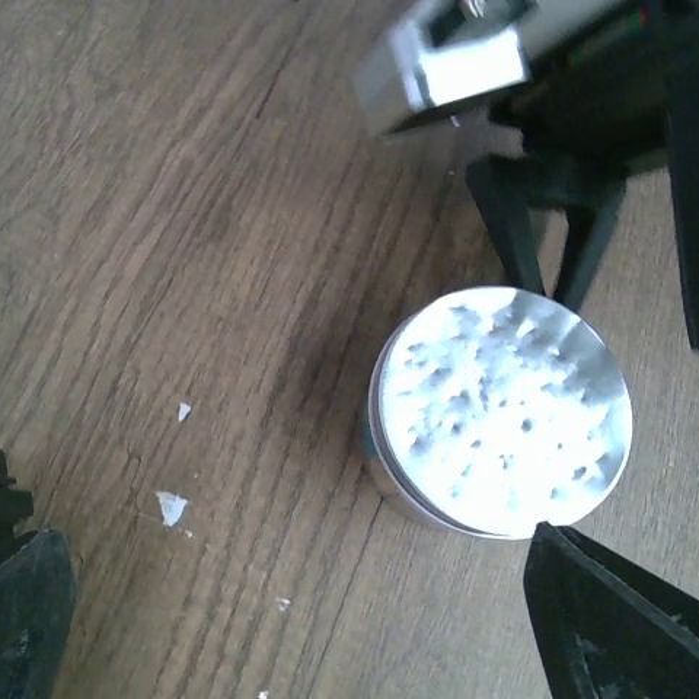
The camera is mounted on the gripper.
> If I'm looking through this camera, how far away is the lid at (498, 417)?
The distance between the lens and the lid at (498, 417) is 17.7 cm.
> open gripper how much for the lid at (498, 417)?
The true width of the lid at (498, 417) is 8.3 cm.
